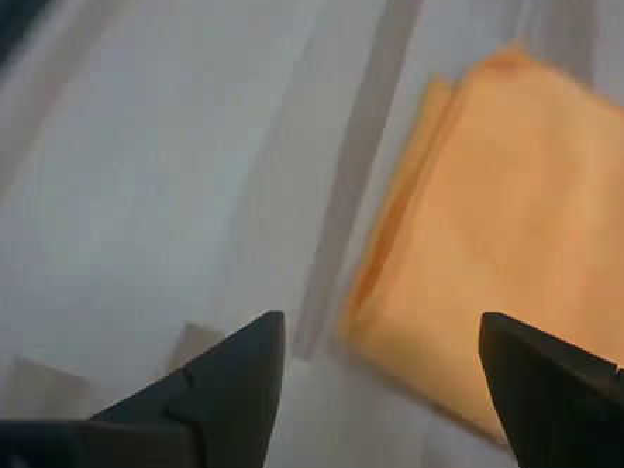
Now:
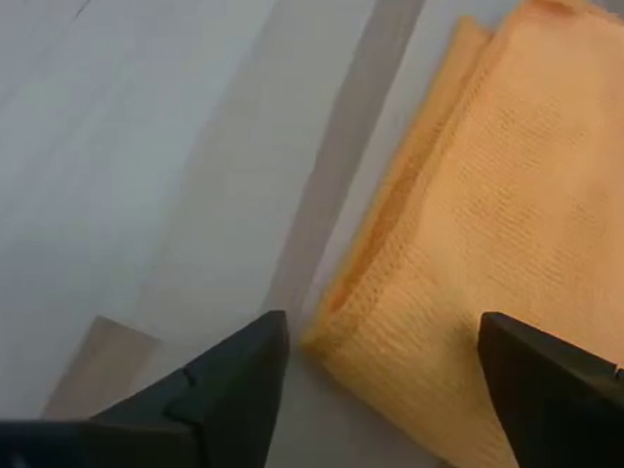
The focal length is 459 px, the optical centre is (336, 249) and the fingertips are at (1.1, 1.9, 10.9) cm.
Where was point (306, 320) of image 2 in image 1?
[335, 314]
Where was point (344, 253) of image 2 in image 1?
[356, 263]
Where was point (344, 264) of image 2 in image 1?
[358, 271]
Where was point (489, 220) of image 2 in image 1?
[463, 233]
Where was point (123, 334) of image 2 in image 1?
[204, 332]
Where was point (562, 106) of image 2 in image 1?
[512, 143]
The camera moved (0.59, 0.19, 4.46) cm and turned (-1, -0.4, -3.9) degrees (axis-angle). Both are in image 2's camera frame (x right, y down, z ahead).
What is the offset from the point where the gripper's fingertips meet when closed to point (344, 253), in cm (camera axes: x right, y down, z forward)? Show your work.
Match in image 1: (356, 263)
Lens distortion: small
Without the rotation = (356, 263) rotated by (1, 0.4, 3.9) degrees = (358, 256)
Shift in x = 358 − 344 = 14 px
Pixels from centre = 358 − 336 = 22 px
Depth = (focal length × move right − pixels from centre × move ahead) / shift = (459 × 0.59 − 22 × 4.46) / 14 = (270.81 − 98.12) / 14 = 172.69 / 14 = 12.3 cm
Right of the camera = (x − centre x) × depth / focal length = (344 − 336) × 12.3 / 459 = 0.2 cm
Down from the camera = (y − centre y) × depth / focal length = (253 − 249) × 12.3 / 459 = 0.1 cm
From the fingertips = (right, down, depth) − fingertips = (0.2, 0.1, 12.3) − (1.1, 1.9, 10.9) = (-0.9, -1.8, 1.4) cm
Would the fingertips close on that exact spot? no
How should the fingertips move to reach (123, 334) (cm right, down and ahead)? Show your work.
Match in image 1: (204, 332)
Lens distortion: small
Without the rotation = (204, 332) rotated by (1, 0.4, 3.9) degrees = (203, 315)
Shift in x = 203 − 123 = 80 px
Pixels from centre = 203 − 336 = -133 px
Depth = (focal length × move right − pixels from centre × move ahead) / shift = (459 × 0.59 − (-133) × 4.46) / 80 = (270.81 − (-593.18)) / 80 = 863.99 / 80 = 10.8 cm
Right of the camera = (x − centre x) × depth / focal length = (123 − 336) × 10.8 / 459 = -5.0 cm
Down from the camera = (y − centre y) × depth / focal length = (334 − 249) × 10.8 / 459 = 2.0 cm
From the fingertips = (right, down, depth) − fingertips = (-5.0, 2.0, 10.8) − (1.1, 1.9, 10.9) = (-6.1, 0.1, -0.1) cm
Would the fingertips close on that exact spot? no
